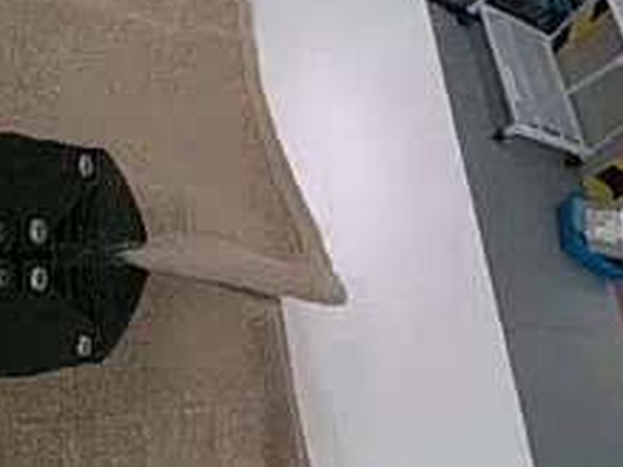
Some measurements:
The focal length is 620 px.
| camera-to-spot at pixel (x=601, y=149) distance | 212.8 centimeters. |
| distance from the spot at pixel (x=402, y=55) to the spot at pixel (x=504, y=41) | 189.2 centimeters. |
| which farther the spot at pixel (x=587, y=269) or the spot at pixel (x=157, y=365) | The spot at pixel (x=587, y=269). |
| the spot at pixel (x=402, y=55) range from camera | 47.7 centimeters. |
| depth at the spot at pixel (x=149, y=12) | 34.9 centimeters. |
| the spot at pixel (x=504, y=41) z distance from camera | 217.8 centimeters. |
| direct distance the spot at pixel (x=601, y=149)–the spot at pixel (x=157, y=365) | 218.6 centimeters. |
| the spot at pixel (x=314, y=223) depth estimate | 34.6 centimeters. |
